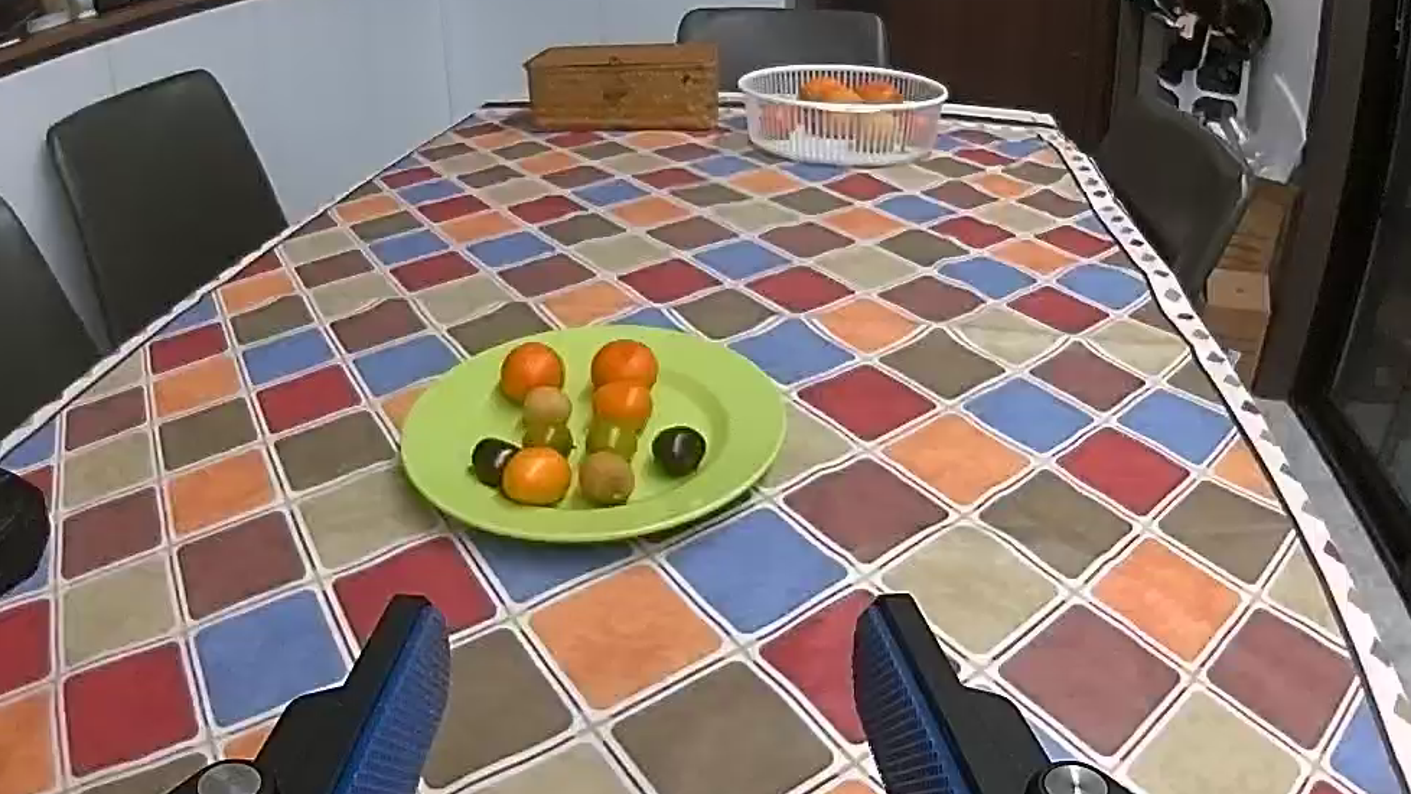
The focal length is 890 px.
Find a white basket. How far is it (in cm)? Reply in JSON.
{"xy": [801, 130], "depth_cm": 94.9}
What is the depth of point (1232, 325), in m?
1.730
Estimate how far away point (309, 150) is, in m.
1.614
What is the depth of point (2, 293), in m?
0.817
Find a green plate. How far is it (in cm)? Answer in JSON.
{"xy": [706, 390], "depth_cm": 52.9}
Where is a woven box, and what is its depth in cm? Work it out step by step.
Position in the image: (577, 84)
Edge pixels: (528, 87), (716, 87)
Size in the image = 716 − 528 = 188 px
Actual size ≈ 24.6 cm
Distance = focal length × actual size ÷ size in the image = 890 × 24.6 ÷ 188 = 116.5 cm
